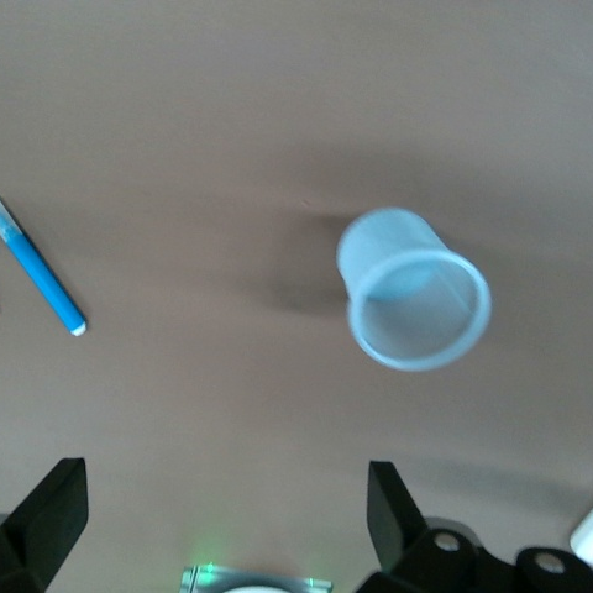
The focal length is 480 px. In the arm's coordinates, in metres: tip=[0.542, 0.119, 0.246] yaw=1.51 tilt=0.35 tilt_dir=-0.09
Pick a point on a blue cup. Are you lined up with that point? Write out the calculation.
Blue cup: at (419, 303)
Going straight down, the gripper lands at: (251, 231)
Offset right in the image ≈ 0.138 m
Offset up in the image ≈ -0.055 m
Image right, in the arm's axes = (cos(yaw), sin(yaw)) = (cos(1.51), sin(1.51)) = (0.061, 0.998)
Image up, in the arm's axes = (-sin(yaw), cos(yaw)) = (-0.998, 0.061)
Move = offset right × image right + offset up × image up = 0.138 × (0.061, 0.998) + (-0.055) × (-0.998, 0.061) = (0.063, 0.134) m
Goal = tip + move = (0.542, 0.119) + (0.063, 0.134) = (0.605, 0.253) m
Length of the move = √(0.063² + 0.134²) = 0.148 m
Lined up (within 0.02 m)? 0.148 ≥ 0.02, so no
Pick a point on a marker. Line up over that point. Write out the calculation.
Marker: at (21, 247)
Going straight down, the gripper lands at: (251, 231)
Offset right in the image ≈ -0.188 m
Offset up in the image ≈ -0.010 m
Image right, in the arm's axes = (cos(yaw), sin(yaw)) = (cos(1.51), sin(1.51)) = (0.061, 0.998)
Image up, in the arm's axes = (-sin(yaw), cos(yaw)) = (-0.998, 0.061)
Move = offset right × image right + offset up × image up = -0.188 × (0.061, 0.998) + (-0.010) × (-0.998, 0.061) = (-0.001, -0.188) m
Goal = tip + move = (0.542, 0.119) + (-0.001, -0.188) = (0.541, -0.069) m
Length of the move = √((-0.001)² + (-0.188)²) = 0.188 m
Lined up before moving (within 0.02 m)? 0.188 ≥ 0.02, so no
